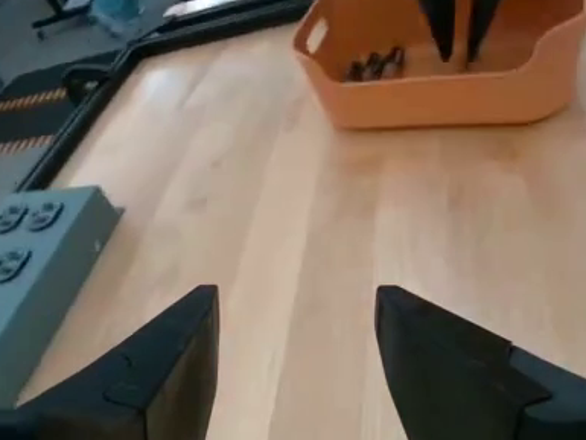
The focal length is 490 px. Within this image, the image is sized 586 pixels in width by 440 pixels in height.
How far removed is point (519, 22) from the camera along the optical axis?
40.5 cm

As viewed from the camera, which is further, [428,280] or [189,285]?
[189,285]

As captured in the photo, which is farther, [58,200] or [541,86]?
[58,200]

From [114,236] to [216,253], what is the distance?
0.358 ft

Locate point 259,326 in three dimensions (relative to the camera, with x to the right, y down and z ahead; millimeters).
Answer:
(-21, 65, 300)

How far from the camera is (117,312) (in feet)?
1.13

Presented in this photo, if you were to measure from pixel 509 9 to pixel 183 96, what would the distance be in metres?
0.33

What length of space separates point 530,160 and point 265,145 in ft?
0.68

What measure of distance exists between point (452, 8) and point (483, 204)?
0.526 feet

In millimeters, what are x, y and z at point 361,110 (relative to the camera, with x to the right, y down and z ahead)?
(52, -84, 382)

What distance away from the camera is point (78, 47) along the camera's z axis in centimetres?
337.8

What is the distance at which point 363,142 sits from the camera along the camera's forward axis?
396mm

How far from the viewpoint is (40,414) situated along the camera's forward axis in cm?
3.4

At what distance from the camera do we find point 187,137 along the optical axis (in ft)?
1.59

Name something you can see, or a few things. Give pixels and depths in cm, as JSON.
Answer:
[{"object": "table", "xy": [291, 306], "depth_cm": 30.4}]

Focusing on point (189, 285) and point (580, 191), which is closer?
point (580, 191)

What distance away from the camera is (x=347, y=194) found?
35.9 centimetres

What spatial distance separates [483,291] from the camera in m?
0.27
